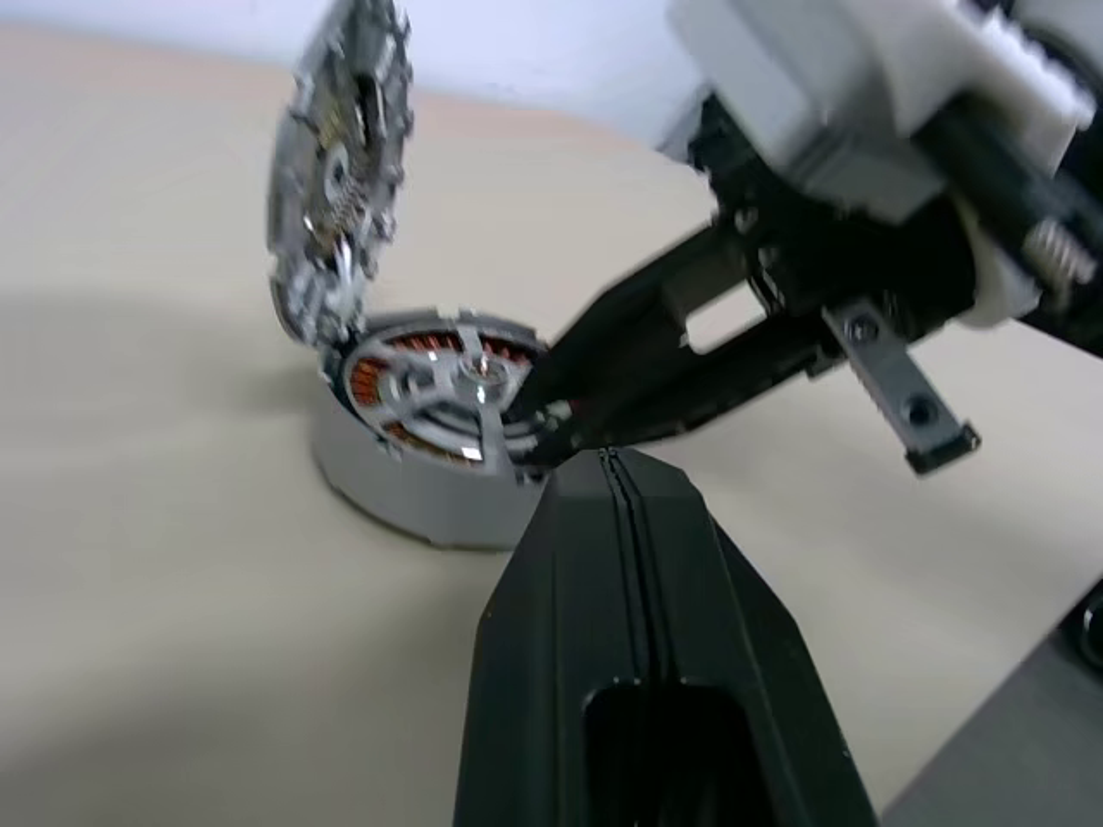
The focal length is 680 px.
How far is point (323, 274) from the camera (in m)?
0.169
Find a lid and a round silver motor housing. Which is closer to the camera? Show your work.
Lid: at (347, 124), depth ≈ 15.2 cm
Round silver motor housing: at (416, 440), depth ≈ 17.6 cm
Comparison: 15.2 < 17.6
Closer: lid
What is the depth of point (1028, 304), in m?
0.138
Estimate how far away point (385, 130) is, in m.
0.163
